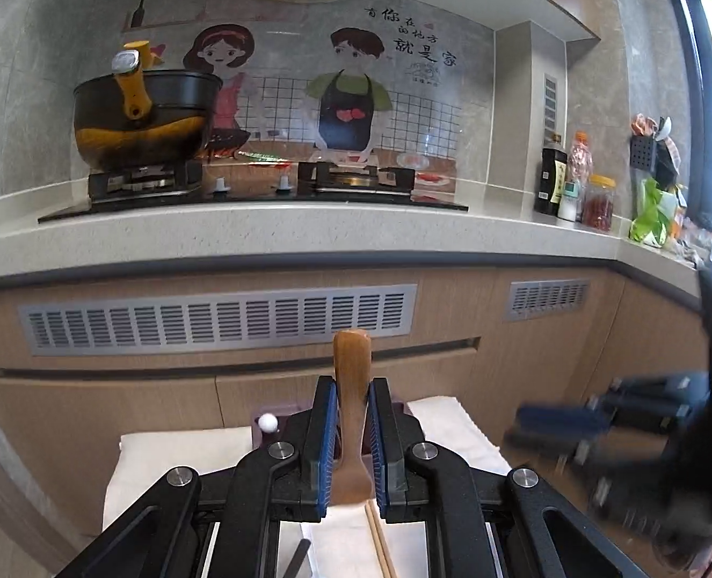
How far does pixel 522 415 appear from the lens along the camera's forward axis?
0.161m

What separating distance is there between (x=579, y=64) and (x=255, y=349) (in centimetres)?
130.8

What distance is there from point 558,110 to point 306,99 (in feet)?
2.753

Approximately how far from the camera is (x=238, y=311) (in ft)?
1.307

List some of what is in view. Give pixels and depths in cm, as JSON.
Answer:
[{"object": "wooden spoon", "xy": [352, 408], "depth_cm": 11.8}, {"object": "white cloth", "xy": [178, 451], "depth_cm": 38.5}]

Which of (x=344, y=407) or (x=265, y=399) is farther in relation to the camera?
(x=265, y=399)

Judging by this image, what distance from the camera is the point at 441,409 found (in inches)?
20.55

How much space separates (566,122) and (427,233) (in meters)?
0.956

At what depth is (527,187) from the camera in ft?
3.050

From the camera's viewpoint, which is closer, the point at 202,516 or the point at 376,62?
the point at 202,516

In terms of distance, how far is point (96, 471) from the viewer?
40.1cm

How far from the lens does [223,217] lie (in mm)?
331

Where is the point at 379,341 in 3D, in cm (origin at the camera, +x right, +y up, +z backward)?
(3.5, -7.7, -48.4)

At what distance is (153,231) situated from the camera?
30.8 centimetres

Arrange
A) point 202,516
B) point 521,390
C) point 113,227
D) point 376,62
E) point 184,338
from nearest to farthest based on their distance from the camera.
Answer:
1. point 202,516
2. point 113,227
3. point 184,338
4. point 521,390
5. point 376,62

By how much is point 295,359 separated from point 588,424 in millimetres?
396

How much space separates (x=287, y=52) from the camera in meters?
0.745

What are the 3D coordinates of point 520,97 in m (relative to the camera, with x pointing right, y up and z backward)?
(0.548, 0.638, -0.866)
